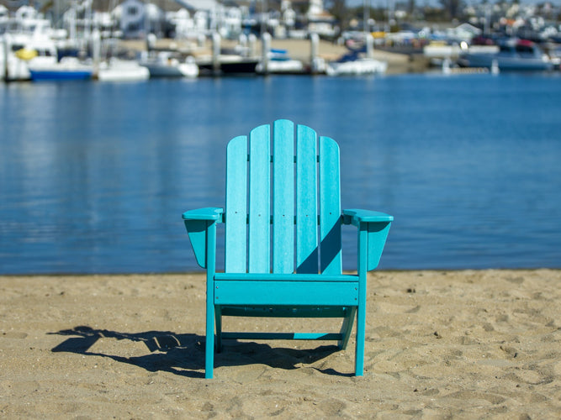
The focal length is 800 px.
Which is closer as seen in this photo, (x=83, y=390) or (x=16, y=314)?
(x=83, y=390)

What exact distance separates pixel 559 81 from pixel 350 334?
194 feet

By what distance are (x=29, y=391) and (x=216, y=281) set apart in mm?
917

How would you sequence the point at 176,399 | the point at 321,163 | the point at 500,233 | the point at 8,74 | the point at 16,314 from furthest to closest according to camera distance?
1. the point at 8,74
2. the point at 500,233
3. the point at 16,314
4. the point at 321,163
5. the point at 176,399

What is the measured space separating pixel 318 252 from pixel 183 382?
89 cm

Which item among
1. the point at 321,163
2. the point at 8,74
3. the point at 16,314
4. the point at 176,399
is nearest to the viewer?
the point at 176,399

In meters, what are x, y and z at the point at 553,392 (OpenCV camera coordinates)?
(1.13, 0.75, 3.28)

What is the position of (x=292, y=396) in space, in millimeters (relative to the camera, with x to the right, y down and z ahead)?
(49, 773, 3301)

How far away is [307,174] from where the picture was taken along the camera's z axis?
153 inches

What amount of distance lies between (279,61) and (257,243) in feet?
211

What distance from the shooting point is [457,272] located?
601 centimetres

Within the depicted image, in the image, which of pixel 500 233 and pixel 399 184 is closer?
pixel 500 233

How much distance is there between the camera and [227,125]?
24596 mm

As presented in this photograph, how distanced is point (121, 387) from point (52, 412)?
1.24 feet

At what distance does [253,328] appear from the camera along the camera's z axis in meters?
4.57

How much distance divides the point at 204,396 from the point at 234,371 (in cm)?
40

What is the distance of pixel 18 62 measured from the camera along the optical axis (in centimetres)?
5197

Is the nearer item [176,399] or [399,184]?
[176,399]

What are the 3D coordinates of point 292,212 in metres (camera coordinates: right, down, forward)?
(0.06, 0.01, 3.85)

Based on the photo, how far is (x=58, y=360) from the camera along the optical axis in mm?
3826

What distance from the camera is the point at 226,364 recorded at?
383 centimetres

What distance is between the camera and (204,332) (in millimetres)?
4395

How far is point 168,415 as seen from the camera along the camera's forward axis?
3089 mm
